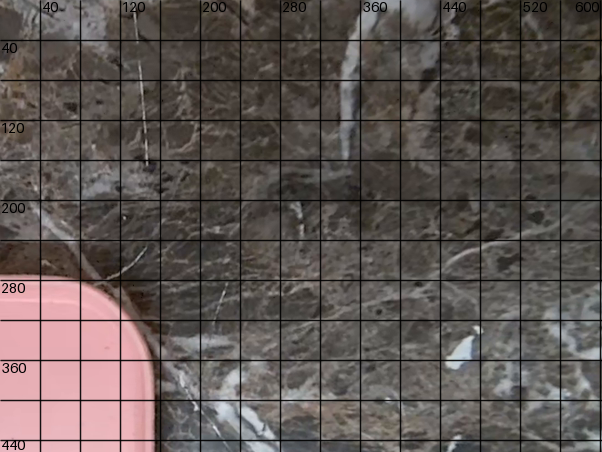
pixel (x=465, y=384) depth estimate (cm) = 21.1
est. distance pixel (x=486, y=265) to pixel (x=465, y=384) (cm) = 3.5
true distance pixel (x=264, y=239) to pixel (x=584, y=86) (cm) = 9.9
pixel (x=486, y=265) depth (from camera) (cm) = 21.2
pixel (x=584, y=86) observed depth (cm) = 21.5
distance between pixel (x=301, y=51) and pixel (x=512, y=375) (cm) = 11.6
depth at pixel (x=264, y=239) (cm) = 20.9
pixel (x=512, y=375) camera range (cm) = 21.2
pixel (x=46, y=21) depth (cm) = 20.8
